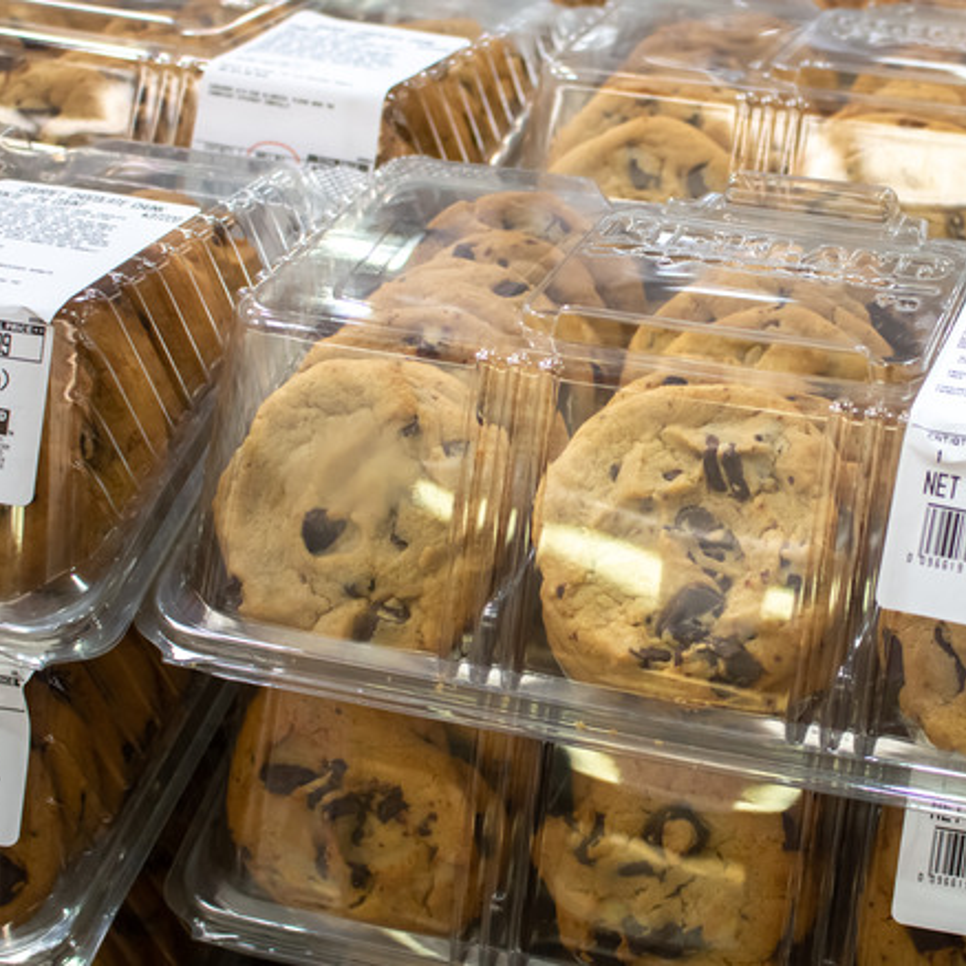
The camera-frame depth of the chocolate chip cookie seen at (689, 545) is 24.0 inches.
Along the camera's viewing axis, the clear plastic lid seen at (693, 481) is 24.1 inches out.
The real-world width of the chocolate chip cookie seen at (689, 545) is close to 3.3 inches.
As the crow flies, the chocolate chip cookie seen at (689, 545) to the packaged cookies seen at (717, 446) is 1.1 inches.
